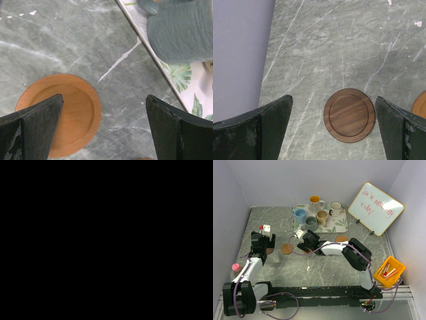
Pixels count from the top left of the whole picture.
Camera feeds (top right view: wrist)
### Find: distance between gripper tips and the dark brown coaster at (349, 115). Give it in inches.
4.1 inches

